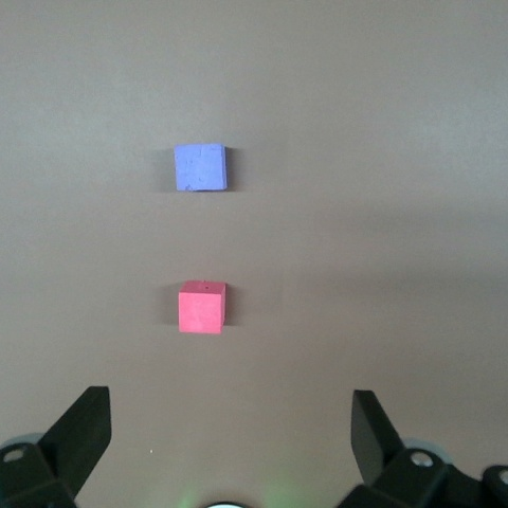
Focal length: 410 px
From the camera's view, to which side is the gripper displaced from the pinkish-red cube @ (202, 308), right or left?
right
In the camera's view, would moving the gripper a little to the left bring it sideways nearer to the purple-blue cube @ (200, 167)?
yes
